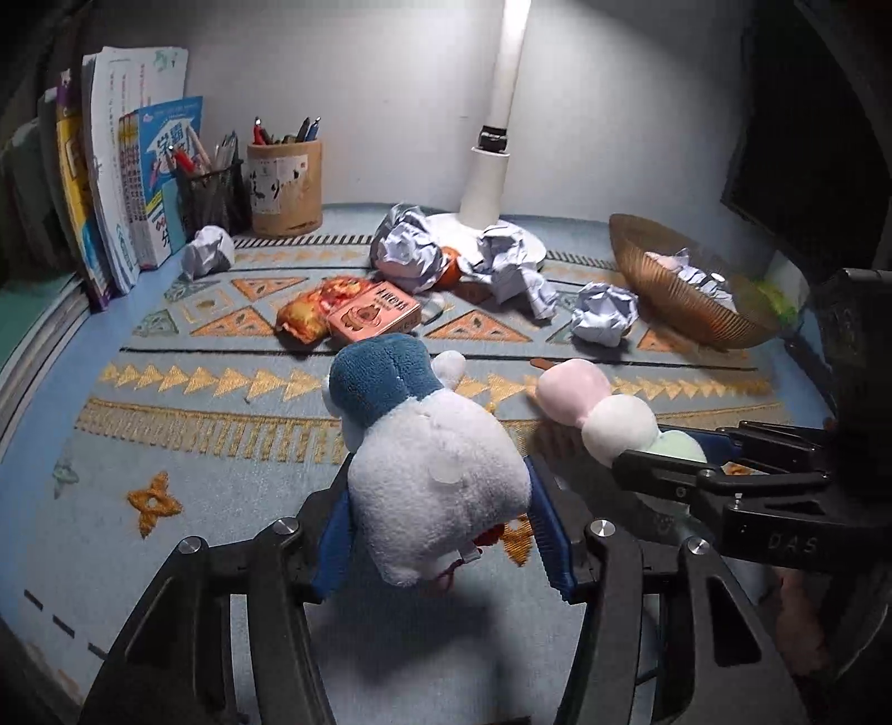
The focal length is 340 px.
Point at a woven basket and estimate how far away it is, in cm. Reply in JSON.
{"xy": [686, 301], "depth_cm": 26.1}
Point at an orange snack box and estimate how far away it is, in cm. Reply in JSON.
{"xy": [374, 318], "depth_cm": 22.9}
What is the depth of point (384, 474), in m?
0.087
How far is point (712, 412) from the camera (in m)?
0.237
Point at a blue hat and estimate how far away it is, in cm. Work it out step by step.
Position in the image: (386, 376)
Edges: (332, 400), (426, 349)
Apparent size = sqrt((426 - 332)^2 + (400 - 349)^2) = 107 px
Physical size ≈ 3.5 cm
Depth = focal length * physical size / apparent size = 340 * 3.5 / 107 = 11.1 cm
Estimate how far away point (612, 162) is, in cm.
39.9
